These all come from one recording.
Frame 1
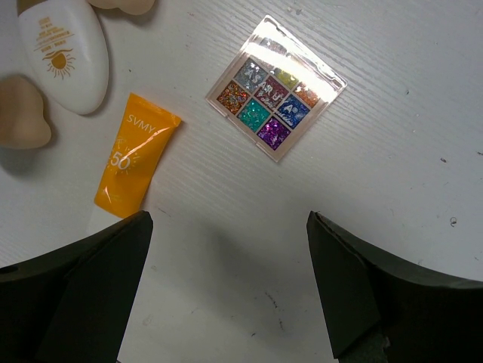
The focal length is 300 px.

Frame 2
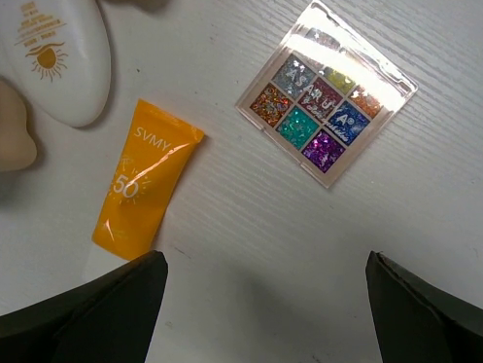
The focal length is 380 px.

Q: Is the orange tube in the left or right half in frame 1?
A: left
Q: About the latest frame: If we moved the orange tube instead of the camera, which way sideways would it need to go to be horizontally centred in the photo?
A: right
